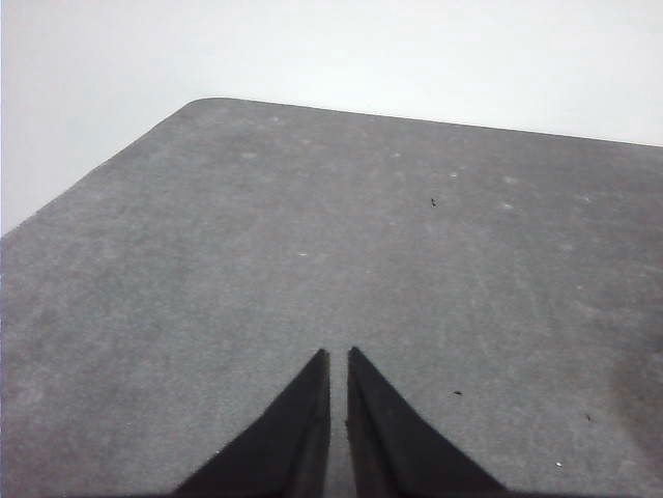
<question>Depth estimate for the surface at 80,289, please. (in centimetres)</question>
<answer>32.4</answer>
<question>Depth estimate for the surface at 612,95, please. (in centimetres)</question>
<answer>68.0</answer>
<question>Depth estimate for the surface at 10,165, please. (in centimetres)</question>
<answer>76.0</answer>
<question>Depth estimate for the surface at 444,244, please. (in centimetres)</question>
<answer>41.4</answer>
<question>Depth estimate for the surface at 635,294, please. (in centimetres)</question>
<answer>37.2</answer>
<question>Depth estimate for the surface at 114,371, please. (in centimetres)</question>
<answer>26.6</answer>
